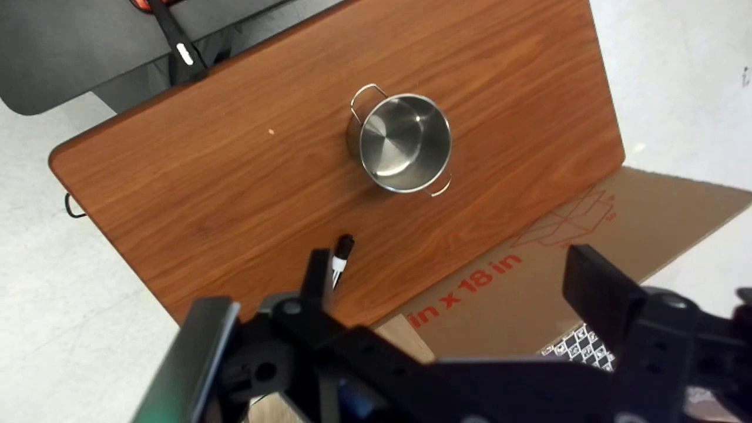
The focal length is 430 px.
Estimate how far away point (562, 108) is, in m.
0.519
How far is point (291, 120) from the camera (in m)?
0.430
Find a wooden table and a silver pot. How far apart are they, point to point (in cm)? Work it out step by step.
Wooden table: at (234, 175), depth ≈ 43.1 cm
Silver pot: at (405, 144), depth ≈ 46.4 cm
Difference across the image ≈ 17.6 cm
Depth difference = 46.4 - 43.1 = 3.3 cm
Straight-line distance = √(difference across the image² + depth difference²) = √(17.6² + 3.3²) = 17.9 cm
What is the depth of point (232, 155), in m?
0.425
